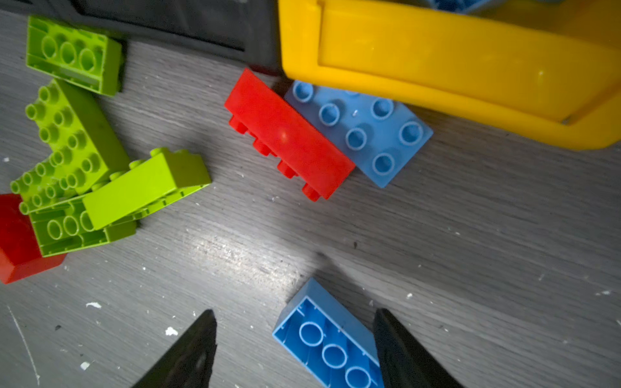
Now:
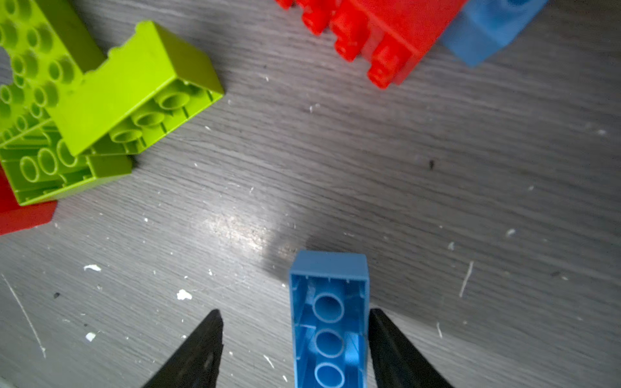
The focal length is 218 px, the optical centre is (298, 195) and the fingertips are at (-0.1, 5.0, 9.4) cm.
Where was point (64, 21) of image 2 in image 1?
[95, 125]
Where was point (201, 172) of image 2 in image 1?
[191, 236]
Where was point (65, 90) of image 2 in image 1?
[92, 176]
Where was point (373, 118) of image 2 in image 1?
[315, 210]
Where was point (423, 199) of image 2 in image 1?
[351, 268]
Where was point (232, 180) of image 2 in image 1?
[214, 244]
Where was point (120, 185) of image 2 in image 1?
[125, 240]
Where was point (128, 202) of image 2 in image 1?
[130, 253]
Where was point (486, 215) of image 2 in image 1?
[392, 282]
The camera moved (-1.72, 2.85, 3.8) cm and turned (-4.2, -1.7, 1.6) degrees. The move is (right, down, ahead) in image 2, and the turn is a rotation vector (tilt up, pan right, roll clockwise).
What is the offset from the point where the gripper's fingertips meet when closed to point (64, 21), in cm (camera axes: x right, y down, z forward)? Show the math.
Match in image 1: (95, 125)
Lens distortion: small
Corrected for the turn = (95, 125) rotated by (4.2, 1.7, -1.6) degrees = (100, 115)
Disparity in y = 115 - 21 = 94 px
Pixels from centre = 115 - 195 = -80 px
Depth = (focal length * move down - pixels from centre * move ahead) / disparity = (218 * 2.85 - (-80) * 3.8) / 94 = (621.3 - (-304)) / 94 = 925.3 / 94 = 9.8 cm
Right of the camera: about -10.6 cm
Down from the camera: about -7.4 cm
Offset = (right, down, depth) - fingertips = (-10.6, -7.4, 9.8) - (-0.1, 5.0, 9.4) = (-10.5, -12.4, 0.4) cm
Between the fingers? no
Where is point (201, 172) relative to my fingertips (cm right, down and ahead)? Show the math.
Match in image 1: (191, 236)
Lens distortion: small, but non-square pixels can throw off triangulation
Depth: about 11.5 cm
Right of the camera = (x - centre x) * depth / focal length = (201 - 298) * 11.5 / 218 = -5.1 cm
Down from the camera = (y - centre y) * depth / focal length = (172 - 195) * 11.5 / 218 = -1.2 cm
Offset = (right, down, depth) - fingertips = (-5.1, -1.2, 11.5) - (-0.1, 5.0, 9.4) = (-5.0, -6.2, 2.1) cm
Between the fingers? no
